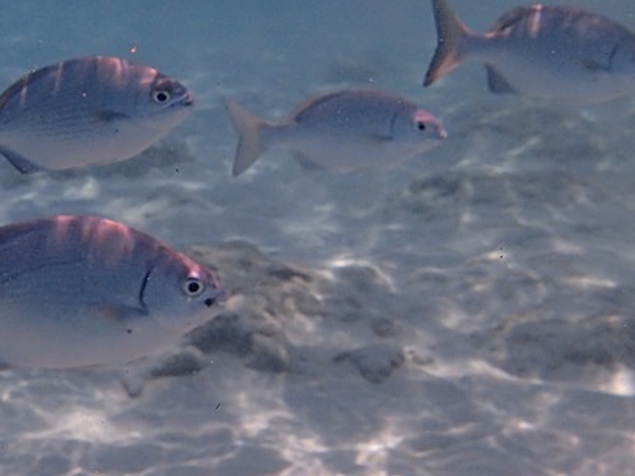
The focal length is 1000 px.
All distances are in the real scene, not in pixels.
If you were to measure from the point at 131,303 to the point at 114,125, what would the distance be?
52.4 inches

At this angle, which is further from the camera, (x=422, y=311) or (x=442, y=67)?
(x=422, y=311)

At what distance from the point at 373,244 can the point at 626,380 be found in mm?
3319

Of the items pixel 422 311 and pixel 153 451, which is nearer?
pixel 153 451

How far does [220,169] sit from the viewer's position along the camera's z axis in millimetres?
13236

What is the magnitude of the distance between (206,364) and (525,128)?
9.05 metres

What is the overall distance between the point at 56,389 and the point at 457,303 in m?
3.50

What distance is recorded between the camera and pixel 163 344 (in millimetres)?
3696

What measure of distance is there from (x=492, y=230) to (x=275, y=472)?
5.12 metres

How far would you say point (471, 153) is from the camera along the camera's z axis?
14379mm

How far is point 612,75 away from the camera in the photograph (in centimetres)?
580

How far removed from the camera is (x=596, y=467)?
6532 millimetres

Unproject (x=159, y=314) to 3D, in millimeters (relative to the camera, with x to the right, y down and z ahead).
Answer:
(-564, 267, 3526)

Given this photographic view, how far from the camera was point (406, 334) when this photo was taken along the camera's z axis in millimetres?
8076

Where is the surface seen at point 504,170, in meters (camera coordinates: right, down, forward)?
(2.27, -0.87, 12.91)

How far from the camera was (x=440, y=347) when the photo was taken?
795cm

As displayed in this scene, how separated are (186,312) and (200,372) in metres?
3.72

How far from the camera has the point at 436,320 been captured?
8.39 metres

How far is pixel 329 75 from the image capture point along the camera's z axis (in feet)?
67.4

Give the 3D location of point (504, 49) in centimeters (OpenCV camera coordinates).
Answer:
(106, -111, 593)
